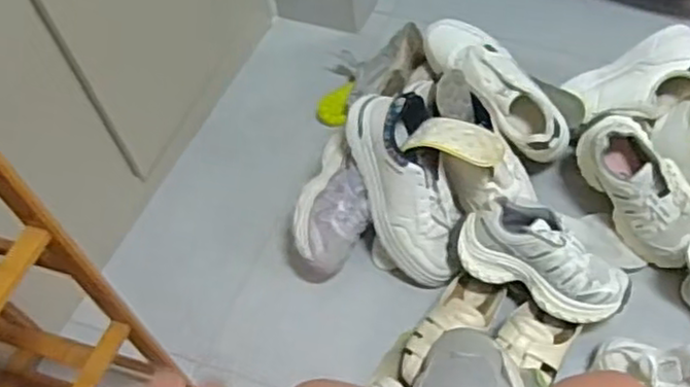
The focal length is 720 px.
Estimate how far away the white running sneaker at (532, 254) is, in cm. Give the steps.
Edges: (464, 218), (626, 300)
Physical size across the view ≈ 26.1 cm
Size in the image = √((626 - 464)² + (300 - 218)²) = 182 px
Depth = focal length · physical size / size in the image = 720 · 26.1 / 182 = 103.3 cm
